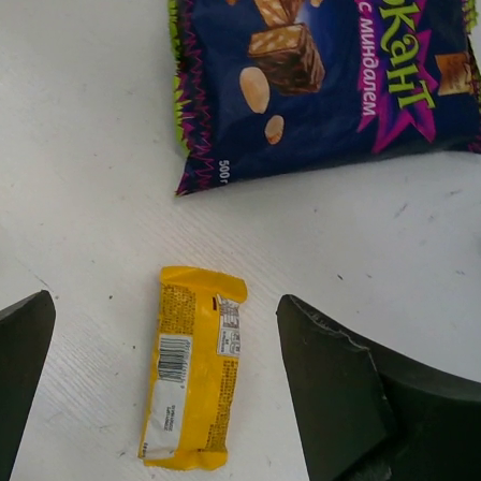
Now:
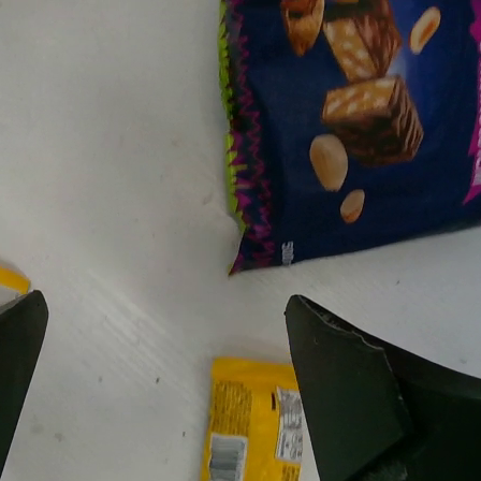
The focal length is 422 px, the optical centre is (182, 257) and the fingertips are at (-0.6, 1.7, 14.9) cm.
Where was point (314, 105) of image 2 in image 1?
[242, 44]
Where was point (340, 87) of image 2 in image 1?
[262, 31]
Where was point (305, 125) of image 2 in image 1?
[235, 59]
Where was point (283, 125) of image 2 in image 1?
[219, 58]
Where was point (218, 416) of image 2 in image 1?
[166, 317]
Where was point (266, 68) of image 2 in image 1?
[206, 14]
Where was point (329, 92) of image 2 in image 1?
[253, 34]
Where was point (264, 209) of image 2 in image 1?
[205, 132]
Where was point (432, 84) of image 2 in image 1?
[328, 32]
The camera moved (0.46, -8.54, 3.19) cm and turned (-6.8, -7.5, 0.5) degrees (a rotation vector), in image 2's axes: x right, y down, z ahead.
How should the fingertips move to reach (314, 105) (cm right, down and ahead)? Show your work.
Match in image 1: (242, 44)
Lens distortion: small
Without the rotation = (242, 44) rotated by (6.8, 7.5, -0.5) degrees = (304, -32)
Disparity in y = -32 − 105 = -137 px
Pixels from centre = -32 − 257 = -289 px
Depth = (focal length × move down − pixels from centre × move ahead) / disparity = (422 × (-8.54) − (-289) × 3.19) / (-137) = (-3603.88 − (-921.91)) / (-137) = -2681.97 / (-137) = 19.6 cm
Right of the camera = (x − centre x) × depth / focal length = (314 − 182) × 19.6 / 422 = 6.1 cm
Down from the camera = (y − centre y) × depth / focal length = (105 − 257) × 19.6 / 422 = -7.1 cm
From the fingertips = (right, down, depth) − fingertips = (6.1, -7.1, 19.6) − (-0.6, 1.7, 14.9) = (6.7, -8.8, 4.7) cm
Between the fingers? no
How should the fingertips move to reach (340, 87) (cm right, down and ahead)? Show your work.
Match in image 1: (262, 31)
Lens distortion: small
Without the rotation = (262, 31) rotated by (6.8, 7.5, -0.5) degrees = (327, -49)
Disparity in y = -49 − 87 = -136 px
Pixels from centre = -49 − 257 = -306 px
Depth = (focal length × move down − pixels from centre × move ahead) / disparity = (422 × (-8.54) − (-306) × 3.19) / (-136) = (-3603.88 − (-976.14)) / (-136) = -2627.74 / (-136) = 19.3 cm
Right of the camera = (x − centre x) × depth / focal length = (340 − 182) × 19.3 / 422 = 7.2 cm
Down from the camera = (y − centre y) × depth / focal length = (87 − 257) × 19.3 / 422 = -7.8 cm
From the fingertips = (right, down, depth) − fingertips = (7.2, -7.8, 19.3) − (-0.6, 1.7, 14.9) = (7.8, -9.5, 4.4) cm
Between the fingers? no
